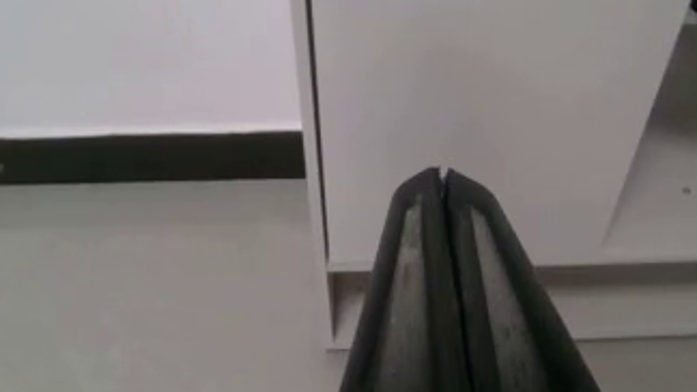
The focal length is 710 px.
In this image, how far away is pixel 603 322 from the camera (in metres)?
0.641

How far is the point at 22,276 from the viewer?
2.264ft

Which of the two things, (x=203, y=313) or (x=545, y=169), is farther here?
(x=203, y=313)

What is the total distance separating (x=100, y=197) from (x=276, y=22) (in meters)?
0.269

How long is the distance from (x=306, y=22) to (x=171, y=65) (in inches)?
12.77

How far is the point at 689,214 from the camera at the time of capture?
22.58 inches

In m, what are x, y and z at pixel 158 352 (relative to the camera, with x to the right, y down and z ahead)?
(-0.171, 0.140, 0.634)

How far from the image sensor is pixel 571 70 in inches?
16.39

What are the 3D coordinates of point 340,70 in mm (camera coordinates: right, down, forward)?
(-4, -72, 410)

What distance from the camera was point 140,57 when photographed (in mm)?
671

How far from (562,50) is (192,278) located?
0.423 m

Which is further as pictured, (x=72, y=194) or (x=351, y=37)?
(x=72, y=194)

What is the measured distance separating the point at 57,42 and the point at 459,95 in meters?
0.414

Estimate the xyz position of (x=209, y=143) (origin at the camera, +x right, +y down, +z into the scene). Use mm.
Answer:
(-141, -53, 728)

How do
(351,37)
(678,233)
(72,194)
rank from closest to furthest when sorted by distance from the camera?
(351,37) → (678,233) → (72,194)

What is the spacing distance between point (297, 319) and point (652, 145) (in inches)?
14.26

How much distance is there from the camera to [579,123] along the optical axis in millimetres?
446

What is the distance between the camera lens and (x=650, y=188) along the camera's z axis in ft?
1.938

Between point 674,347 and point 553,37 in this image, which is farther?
point 674,347

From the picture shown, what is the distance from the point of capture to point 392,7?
0.384 meters

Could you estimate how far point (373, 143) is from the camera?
45.0cm

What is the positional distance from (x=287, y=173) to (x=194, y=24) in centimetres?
18.3

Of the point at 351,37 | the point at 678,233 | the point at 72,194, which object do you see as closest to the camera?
the point at 351,37
